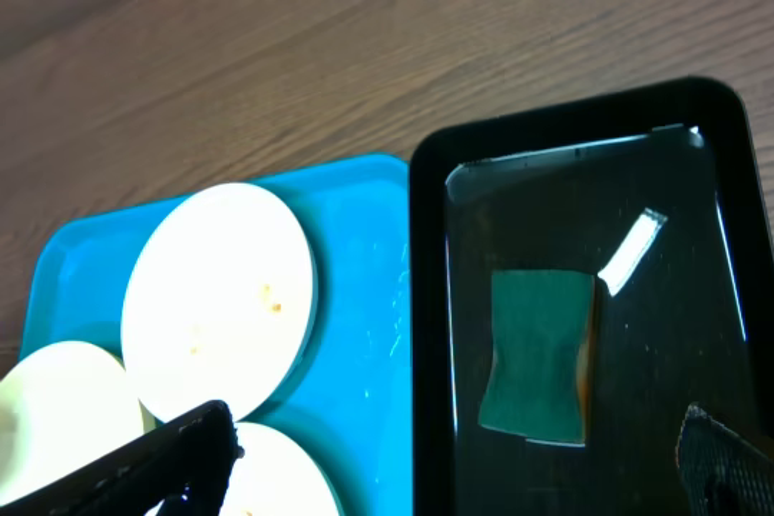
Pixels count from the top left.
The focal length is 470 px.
Prompt: Right or left: which direction should I push the white plate at [221, 287] to close its gap with the photo's centre line?
Response: Right

Prompt: If this photo were flipped top-to-bottom, on which side would the green sponge appear, right or left?
Response: Right

